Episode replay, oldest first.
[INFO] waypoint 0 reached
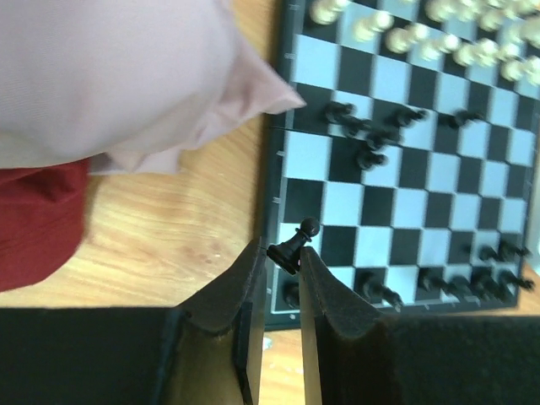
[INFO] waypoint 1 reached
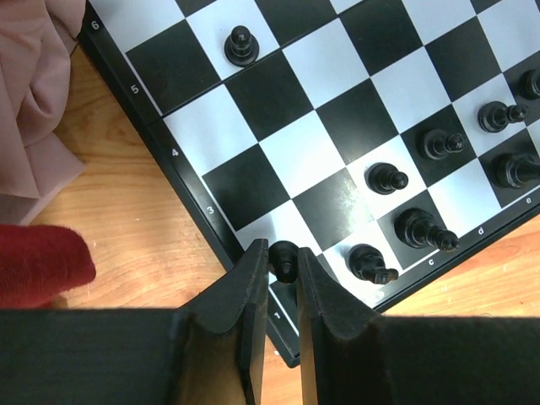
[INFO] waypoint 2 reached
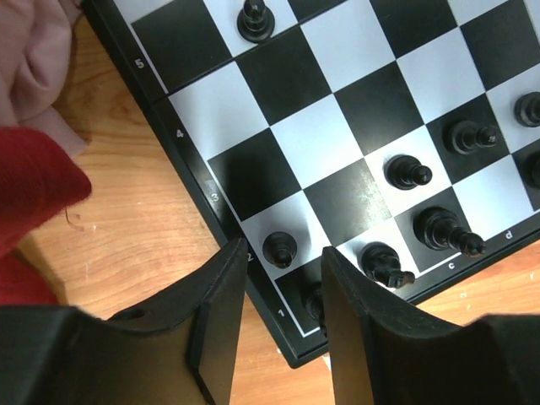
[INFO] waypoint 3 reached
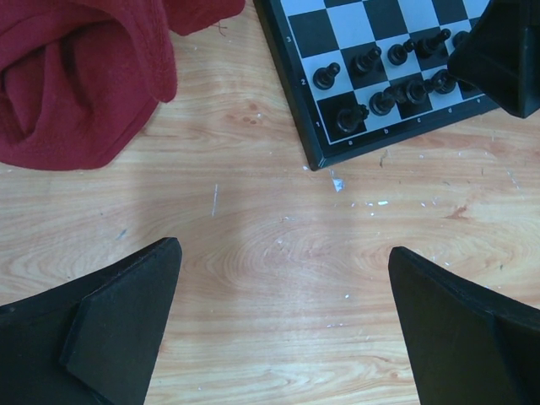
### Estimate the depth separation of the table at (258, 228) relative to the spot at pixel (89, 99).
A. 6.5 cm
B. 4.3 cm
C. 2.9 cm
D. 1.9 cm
B

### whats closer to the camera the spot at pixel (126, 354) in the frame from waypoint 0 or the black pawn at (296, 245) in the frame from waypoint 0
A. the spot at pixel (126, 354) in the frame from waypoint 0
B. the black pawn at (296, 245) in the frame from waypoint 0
A

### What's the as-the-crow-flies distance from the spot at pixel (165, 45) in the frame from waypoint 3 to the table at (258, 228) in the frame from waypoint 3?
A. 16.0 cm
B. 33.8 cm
A

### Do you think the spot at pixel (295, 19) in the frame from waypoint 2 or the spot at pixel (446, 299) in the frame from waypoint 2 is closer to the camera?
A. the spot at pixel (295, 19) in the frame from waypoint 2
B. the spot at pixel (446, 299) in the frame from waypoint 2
A

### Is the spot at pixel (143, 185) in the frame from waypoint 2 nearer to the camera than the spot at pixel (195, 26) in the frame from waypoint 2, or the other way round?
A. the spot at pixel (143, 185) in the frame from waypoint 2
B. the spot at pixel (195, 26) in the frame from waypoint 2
B

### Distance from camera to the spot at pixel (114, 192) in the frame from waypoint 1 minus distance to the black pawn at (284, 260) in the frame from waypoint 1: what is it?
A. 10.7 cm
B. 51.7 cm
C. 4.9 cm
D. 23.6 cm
C

